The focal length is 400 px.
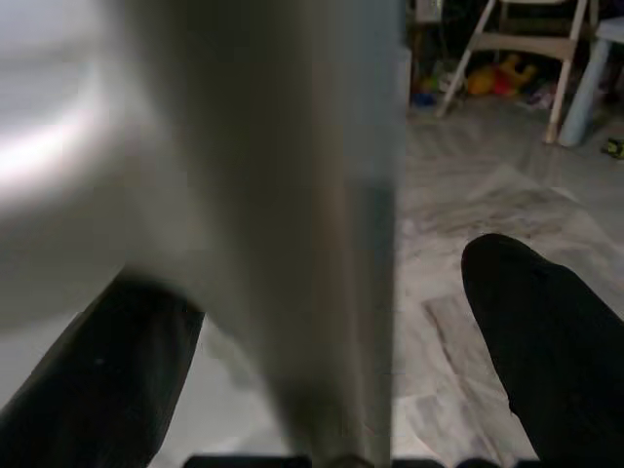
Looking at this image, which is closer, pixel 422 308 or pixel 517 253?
pixel 517 253

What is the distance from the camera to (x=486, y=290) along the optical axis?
3.54 inches

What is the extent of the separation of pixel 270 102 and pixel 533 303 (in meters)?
0.072

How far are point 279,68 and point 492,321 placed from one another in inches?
2.97

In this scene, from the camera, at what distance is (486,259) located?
0.306 ft

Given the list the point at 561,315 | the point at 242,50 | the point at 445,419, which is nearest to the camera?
the point at 561,315

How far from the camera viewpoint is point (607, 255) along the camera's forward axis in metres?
1.111

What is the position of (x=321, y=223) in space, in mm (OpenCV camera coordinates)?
(2, -2, 110)

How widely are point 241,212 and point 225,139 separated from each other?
0.021m

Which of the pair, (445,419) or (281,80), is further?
(445,419)

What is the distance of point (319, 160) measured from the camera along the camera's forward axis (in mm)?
103

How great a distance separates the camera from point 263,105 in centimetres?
9.7

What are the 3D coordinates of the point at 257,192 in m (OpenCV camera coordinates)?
(-0.015, -0.011, 0.104)

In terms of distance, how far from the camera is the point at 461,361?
0.918 metres

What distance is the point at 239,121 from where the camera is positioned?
10.0 centimetres

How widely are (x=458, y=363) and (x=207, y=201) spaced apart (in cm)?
93.1

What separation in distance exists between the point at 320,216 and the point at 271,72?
3.9cm

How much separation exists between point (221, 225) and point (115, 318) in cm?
5.2

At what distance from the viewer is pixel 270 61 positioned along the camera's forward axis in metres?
0.093

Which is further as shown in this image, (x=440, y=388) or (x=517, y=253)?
(x=440, y=388)

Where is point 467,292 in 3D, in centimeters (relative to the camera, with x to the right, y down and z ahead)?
(4.3, 1.7, 11.3)

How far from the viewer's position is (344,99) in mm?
102

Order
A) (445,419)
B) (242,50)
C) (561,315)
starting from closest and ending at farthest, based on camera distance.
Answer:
(561,315) < (242,50) < (445,419)
